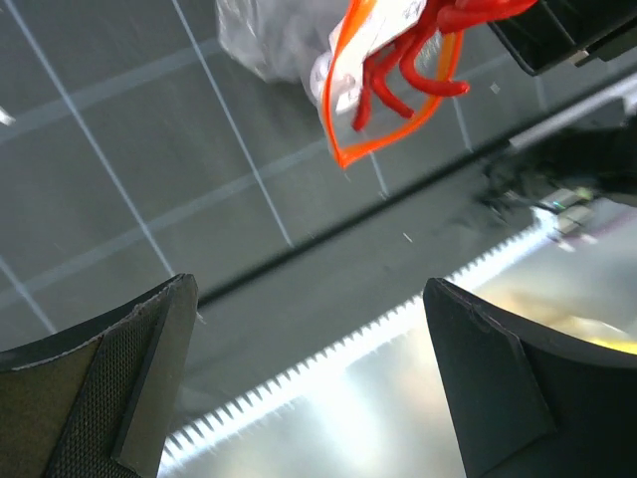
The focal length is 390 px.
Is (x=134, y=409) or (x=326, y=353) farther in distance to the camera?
(x=326, y=353)

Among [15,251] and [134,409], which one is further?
[15,251]

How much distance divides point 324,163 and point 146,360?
281 mm

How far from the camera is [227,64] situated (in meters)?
0.319

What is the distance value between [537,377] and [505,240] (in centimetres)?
40.3

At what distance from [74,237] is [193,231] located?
9.2 centimetres

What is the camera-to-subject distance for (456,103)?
1.285 ft

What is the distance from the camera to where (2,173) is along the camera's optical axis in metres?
0.286

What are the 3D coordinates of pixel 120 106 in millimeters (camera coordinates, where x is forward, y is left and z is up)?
(302, 155, 105)

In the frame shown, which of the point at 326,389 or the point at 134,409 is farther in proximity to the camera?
the point at 326,389

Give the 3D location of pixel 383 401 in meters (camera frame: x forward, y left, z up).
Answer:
(0.432, -0.071, -0.178)

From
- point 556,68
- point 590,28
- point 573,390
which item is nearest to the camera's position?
point 573,390

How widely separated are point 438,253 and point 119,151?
31.7 centimetres

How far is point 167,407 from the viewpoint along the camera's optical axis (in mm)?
122

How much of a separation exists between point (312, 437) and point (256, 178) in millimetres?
277

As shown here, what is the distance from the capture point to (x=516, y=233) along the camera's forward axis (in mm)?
444

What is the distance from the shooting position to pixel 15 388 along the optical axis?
59mm

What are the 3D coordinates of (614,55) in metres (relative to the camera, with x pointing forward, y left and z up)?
(0.188, -0.143, 0.090)

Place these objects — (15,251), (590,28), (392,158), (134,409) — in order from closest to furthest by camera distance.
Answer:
(134,409) < (590,28) < (15,251) < (392,158)

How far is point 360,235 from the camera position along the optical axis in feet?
1.268

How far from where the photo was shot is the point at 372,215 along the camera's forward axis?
1.270 ft

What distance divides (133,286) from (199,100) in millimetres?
166

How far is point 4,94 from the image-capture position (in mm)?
278
